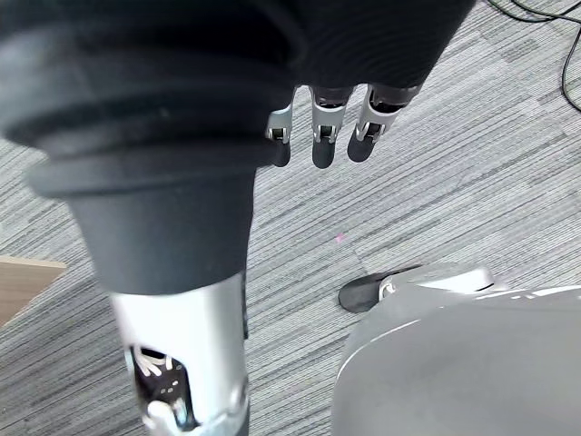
point 84,406 z-depth:
681 millimetres
point 237,365 z-depth:
59 millimetres
point 446,62 z-depth:
625 millimetres
point 303,309 z-depth:
603 millimetres
point 494,151 z-depth:
574 millimetres
